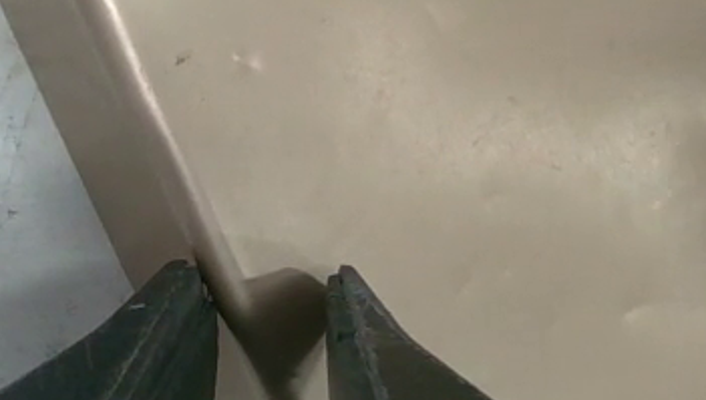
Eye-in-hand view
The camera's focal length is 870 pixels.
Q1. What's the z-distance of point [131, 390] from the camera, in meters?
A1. ~0.089 m

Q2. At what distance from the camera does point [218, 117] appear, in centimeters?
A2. ~13.9 cm

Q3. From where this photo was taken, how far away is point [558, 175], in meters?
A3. ~0.174 m

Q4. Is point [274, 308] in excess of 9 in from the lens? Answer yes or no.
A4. No

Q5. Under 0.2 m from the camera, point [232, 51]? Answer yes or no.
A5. Yes

